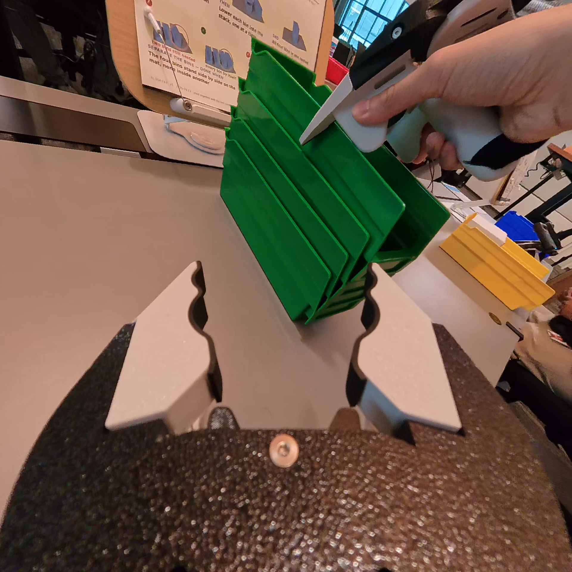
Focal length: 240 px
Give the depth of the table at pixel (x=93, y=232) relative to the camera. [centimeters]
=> 26.9
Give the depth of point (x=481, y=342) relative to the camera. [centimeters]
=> 48.3
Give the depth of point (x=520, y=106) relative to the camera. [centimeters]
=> 14.9
